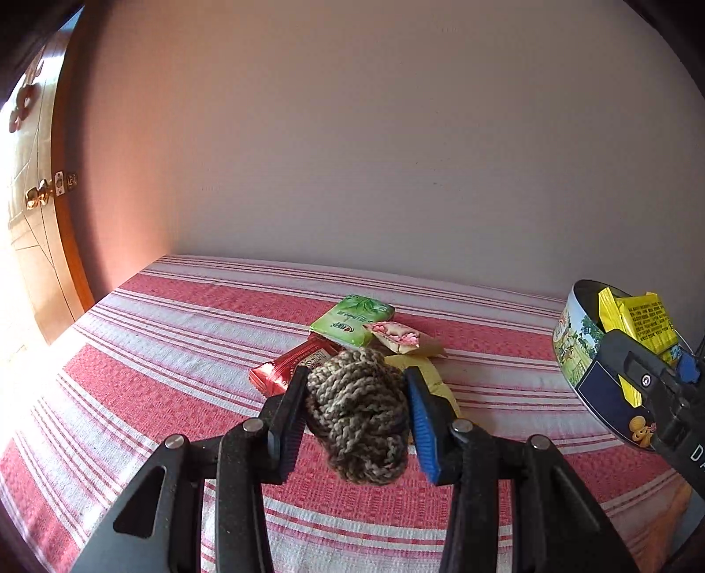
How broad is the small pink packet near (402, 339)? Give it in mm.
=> 22
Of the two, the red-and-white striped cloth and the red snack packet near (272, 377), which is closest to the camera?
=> red snack packet
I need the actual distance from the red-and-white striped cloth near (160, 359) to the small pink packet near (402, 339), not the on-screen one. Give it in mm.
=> 230
